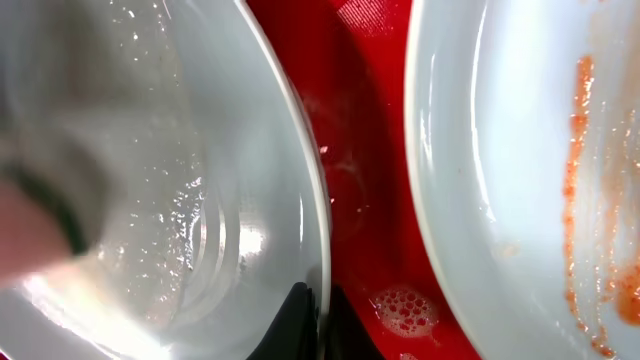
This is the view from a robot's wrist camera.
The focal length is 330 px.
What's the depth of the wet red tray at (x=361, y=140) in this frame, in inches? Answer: Somewhere near 3.2in.
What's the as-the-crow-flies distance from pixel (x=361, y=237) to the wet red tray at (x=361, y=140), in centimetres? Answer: About 2.7cm.
